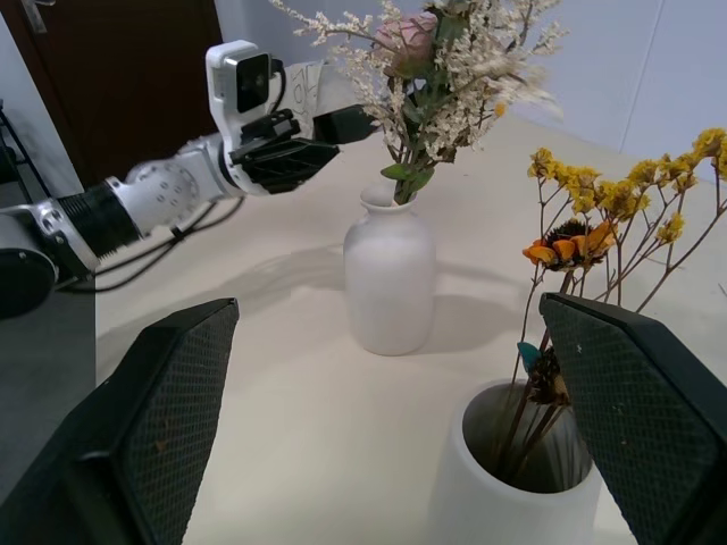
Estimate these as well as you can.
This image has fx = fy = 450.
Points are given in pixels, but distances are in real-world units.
Judging from the image, how far is the point at 453,119 from the point at 428,53? A rough figure will do. around 40 millimeters
As seen in the photo, which lies farther from the camera: the point at 453,119 or the point at 465,307? the point at 465,307
Let me know the depth of the point at 200,174. A rough figure will do. around 382 millimeters
